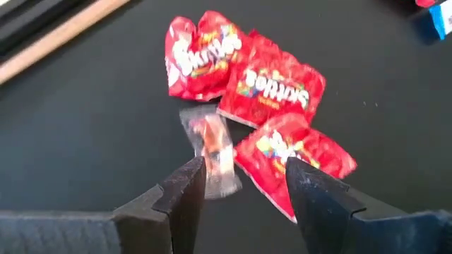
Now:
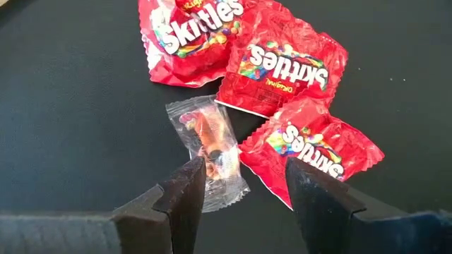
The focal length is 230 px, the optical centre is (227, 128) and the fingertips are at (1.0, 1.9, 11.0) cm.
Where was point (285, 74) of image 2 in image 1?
[273, 94]
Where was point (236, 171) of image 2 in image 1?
[231, 169]
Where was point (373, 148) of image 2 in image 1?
[348, 158]
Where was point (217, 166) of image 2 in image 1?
[215, 164]
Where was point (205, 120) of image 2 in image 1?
[209, 126]
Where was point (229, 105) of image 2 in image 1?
[228, 116]
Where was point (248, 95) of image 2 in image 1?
[243, 108]
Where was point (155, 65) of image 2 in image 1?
[173, 83]
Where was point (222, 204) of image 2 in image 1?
[217, 193]
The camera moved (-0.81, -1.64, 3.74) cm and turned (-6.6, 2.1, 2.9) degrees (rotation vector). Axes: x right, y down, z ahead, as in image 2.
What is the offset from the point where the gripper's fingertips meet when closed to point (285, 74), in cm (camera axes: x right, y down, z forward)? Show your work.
In image 1: (273, 94)
Lens distortion: small
Corrected for the turn = (273, 94) rotated by (6.6, -2.1, -2.9) degrees = (263, 65)
Parallax in x = 263 - 285 = -22 px
Pixels from centre = 263 - 227 = 36 px
Depth = (focal length × move right - pixels from centre × move ahead) / parallax = (230 × (-0.81) - 36 × 3.74) / (-22) = (-186.3 - 134.64) / (-22) = -320.94 / (-22) = 14.6 cm
Right of the camera = (x - centre x) × depth / focal length = (285 - 227) × 14.6 / 230 = 3.7 cm
Down from the camera = (y - centre y) × depth / focal length = (74 - 128) × 14.6 / 230 = -3.4 cm
Offset = (right, down, depth) - fingertips = (3.7, -3.4, 14.6) - (1.0, 1.9, 11.0) = (2.7, -5.3, 3.6) cm
Would closing now pinch that exact spot? no
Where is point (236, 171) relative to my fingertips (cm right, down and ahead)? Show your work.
In image 1: (231, 169)
Lens distortion: small
Corrected for the turn = (231, 169) rotated by (6.6, -2.1, -2.9) degrees = (224, 142)
Parallax in y = 142 - 171 = -29 px
Pixels from centre = 142 - 128 = 14 px
Depth = (focal length × move down - pixels from centre × move ahead) / parallax = (230 × (-1.64) - 14 × 3.74) / (-29) = (-377.2 - 52.36) / (-29) = -429.56 / (-29) = 14.8 cm
Right of the camera = (x - centre x) × depth / focal length = (236 - 227) × 14.8 / 230 = 0.6 cm
Down from the camera = (y - centre y) × depth / focal length = (171 - 128) × 14.8 / 230 = 2.8 cm
Offset = (right, down, depth) - fingertips = (0.6, 2.8, 14.8) - (1.0, 1.9, 11.0) = (-0.4, 0.9, 3.8) cm
Would closing now pinch that exact spot? no
